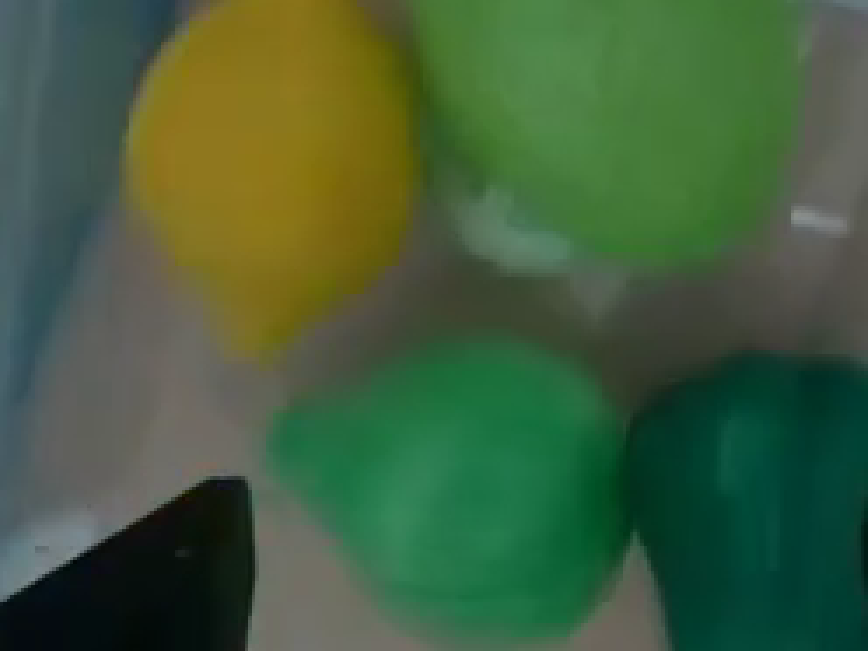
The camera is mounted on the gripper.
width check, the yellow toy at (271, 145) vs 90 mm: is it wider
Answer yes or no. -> No.
